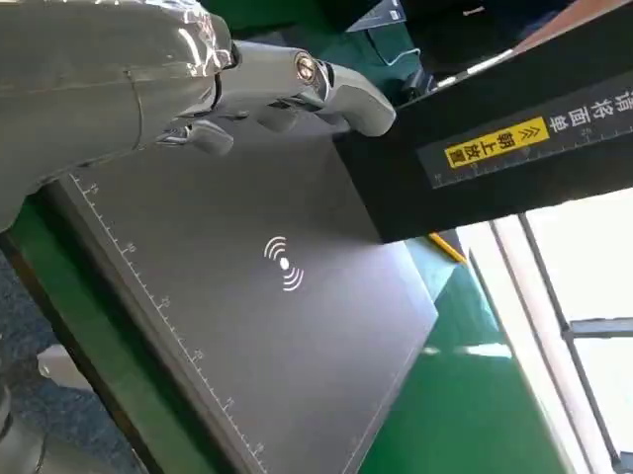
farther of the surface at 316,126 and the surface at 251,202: the surface at 316,126
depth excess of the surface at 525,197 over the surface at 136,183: 13.9 cm
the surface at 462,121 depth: 45.3 cm
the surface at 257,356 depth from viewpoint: 36.5 cm
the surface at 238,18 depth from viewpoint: 46.5 cm
